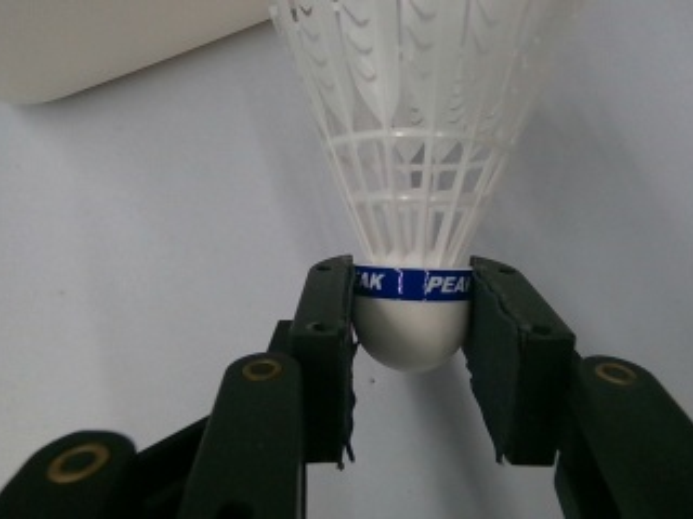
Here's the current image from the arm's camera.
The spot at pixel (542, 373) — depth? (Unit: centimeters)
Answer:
7.0 centimeters from the camera.
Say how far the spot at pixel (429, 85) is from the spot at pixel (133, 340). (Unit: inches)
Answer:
4.8 inches or so.
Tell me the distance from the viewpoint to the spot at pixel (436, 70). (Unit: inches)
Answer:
Looks like 2.9 inches.
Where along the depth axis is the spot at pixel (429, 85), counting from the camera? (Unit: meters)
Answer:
Maybe 0.075 meters.
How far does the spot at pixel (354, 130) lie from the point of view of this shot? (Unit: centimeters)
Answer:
About 8.2 centimeters from the camera.
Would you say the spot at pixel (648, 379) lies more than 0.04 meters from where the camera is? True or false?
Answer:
True
